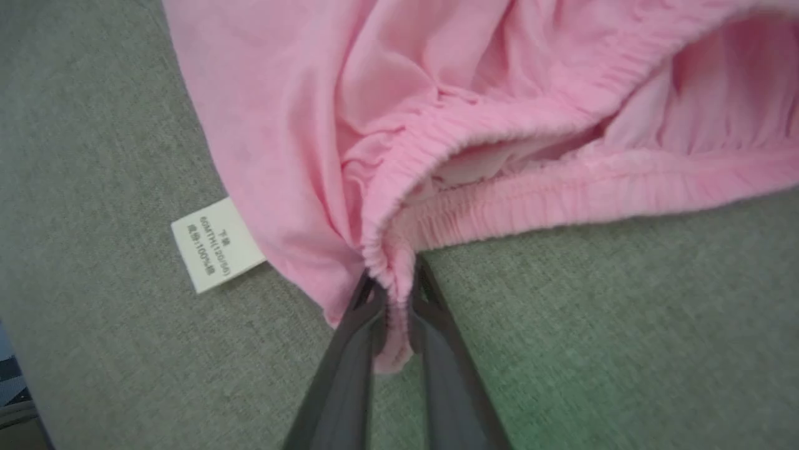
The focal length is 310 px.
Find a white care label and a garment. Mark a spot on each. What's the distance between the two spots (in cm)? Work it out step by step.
White care label: at (217, 247), depth ≈ 10.3 cm
Garment: at (422, 124), depth ≈ 8.7 cm
Difference in the image plane ≈ 7.7 cm
Depth difference = 10.3 - 8.7 = 1.6 cm
Straight-line distance = sqrt(difference in the image plane^2 + depth difference^2) = sqrt(7.7^2 + 1.6^2) = 7.9 cm
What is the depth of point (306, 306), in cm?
10.0
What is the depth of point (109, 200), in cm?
11.4
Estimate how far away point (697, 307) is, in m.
0.093
